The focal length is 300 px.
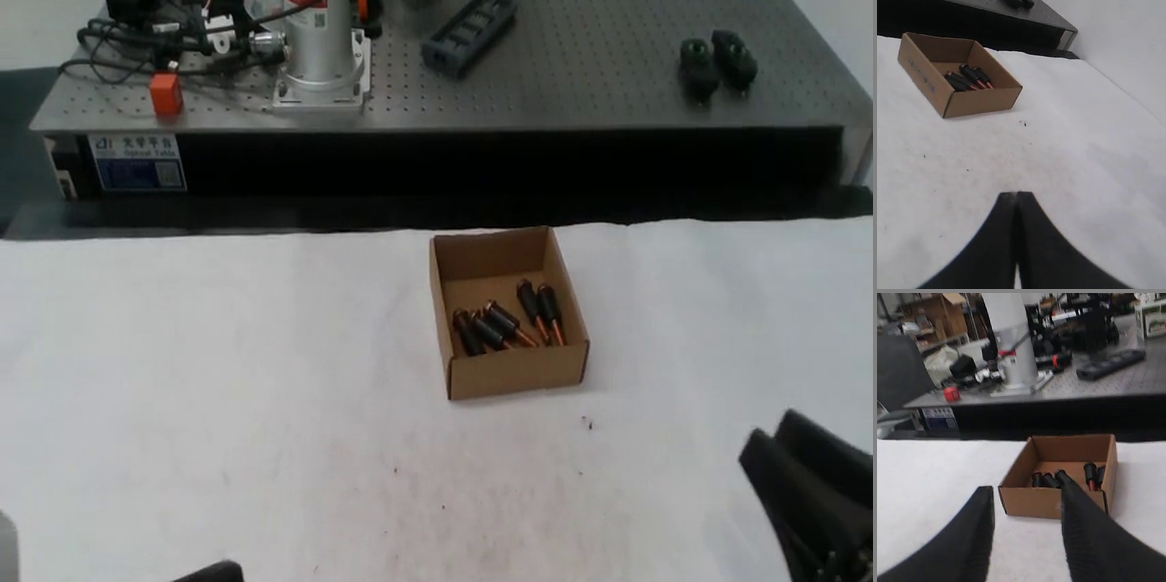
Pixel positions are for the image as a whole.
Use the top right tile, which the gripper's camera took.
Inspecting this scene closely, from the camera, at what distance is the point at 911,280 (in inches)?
10.22

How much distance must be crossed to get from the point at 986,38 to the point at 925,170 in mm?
518

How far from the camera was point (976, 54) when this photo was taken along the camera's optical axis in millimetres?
561

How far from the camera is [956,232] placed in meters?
0.312

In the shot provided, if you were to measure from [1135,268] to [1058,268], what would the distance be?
0.369 meters

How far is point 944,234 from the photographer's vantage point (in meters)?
0.304

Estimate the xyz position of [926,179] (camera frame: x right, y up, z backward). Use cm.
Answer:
(-11.0, -4.0, -34.4)

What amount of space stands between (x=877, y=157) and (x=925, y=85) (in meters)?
0.144

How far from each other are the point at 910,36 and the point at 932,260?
1.147 feet

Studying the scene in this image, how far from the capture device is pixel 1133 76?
83.0cm

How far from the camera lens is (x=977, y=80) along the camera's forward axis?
1.748ft

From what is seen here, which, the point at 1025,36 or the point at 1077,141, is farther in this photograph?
the point at 1025,36

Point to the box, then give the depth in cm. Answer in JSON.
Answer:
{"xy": [980, 101], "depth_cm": 45.9}

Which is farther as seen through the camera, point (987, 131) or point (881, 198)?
point (987, 131)

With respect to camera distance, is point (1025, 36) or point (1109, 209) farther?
point (1025, 36)

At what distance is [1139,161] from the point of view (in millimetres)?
618

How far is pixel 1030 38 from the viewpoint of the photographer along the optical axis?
2.780ft

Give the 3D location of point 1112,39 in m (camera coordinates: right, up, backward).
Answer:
(0.262, 0.302, -0.855)
